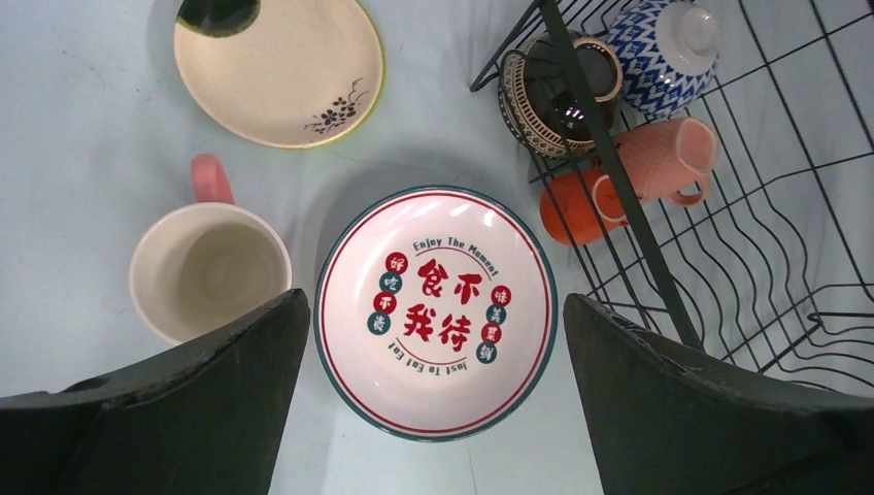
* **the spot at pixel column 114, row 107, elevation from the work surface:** 0.0 centimeters
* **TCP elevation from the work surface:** 22.5 centimeters
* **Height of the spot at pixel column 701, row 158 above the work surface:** 11.0 centimeters
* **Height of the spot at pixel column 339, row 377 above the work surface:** 3.4 centimeters
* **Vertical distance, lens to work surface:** 36.9 centimeters
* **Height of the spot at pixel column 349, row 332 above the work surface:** 2.3 centimeters
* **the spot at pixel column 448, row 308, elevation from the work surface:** 1.6 centimeters
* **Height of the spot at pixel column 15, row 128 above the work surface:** 0.0 centimeters
